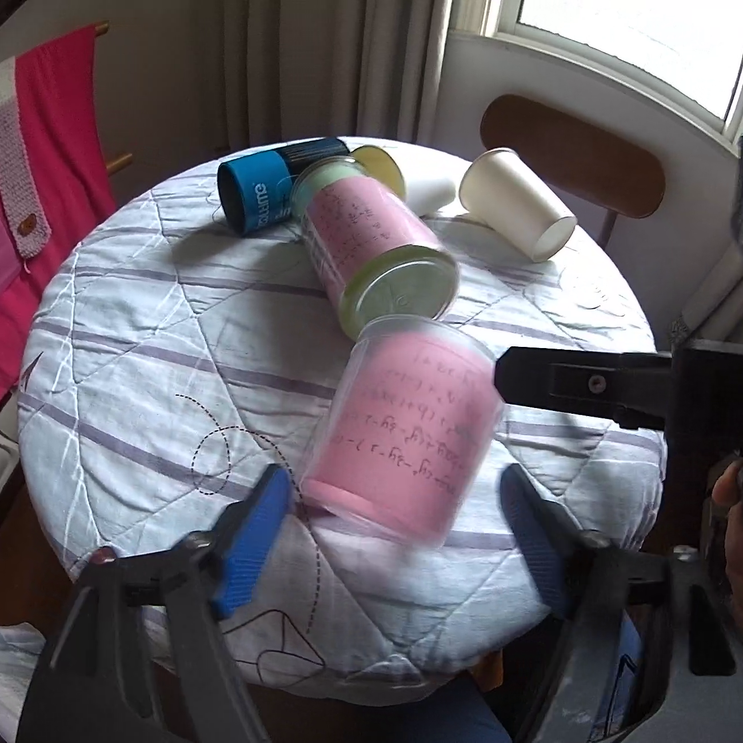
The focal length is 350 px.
**To get rid of the white paper cup seen at [499, 189] with a single half-width crop, which side should I cut away, left or right?**
right

**Ignoring the half of the frame that the white paper cup seen at [499, 189] is missing from, which half remains to look at, left or right?**
right

